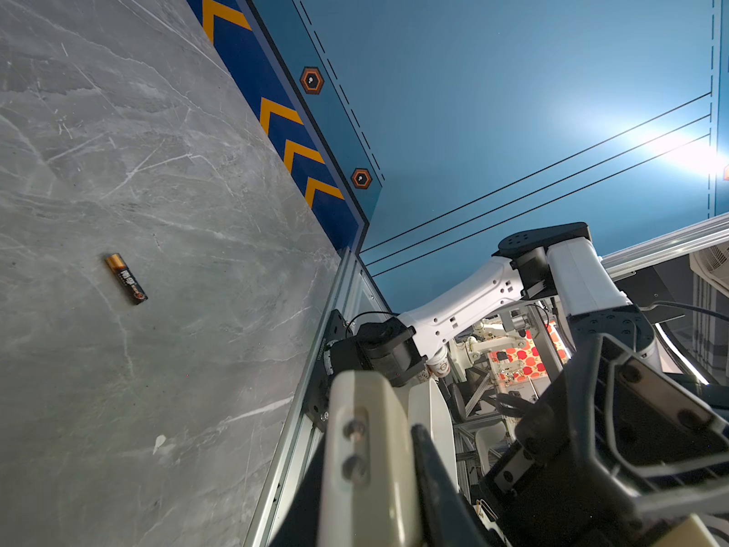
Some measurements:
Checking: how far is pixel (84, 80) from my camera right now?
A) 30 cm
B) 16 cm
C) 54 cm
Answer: A)
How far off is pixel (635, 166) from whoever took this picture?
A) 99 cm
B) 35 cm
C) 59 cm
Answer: C)
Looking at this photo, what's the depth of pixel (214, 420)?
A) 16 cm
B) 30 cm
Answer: B)
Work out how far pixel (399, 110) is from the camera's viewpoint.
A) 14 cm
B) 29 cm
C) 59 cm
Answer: C)
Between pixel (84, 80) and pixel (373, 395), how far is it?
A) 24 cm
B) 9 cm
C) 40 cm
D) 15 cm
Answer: C)
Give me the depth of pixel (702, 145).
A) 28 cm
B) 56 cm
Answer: B)
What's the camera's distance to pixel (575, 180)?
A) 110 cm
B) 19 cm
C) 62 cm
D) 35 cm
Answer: C)
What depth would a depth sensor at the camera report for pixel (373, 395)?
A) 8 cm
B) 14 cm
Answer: A)
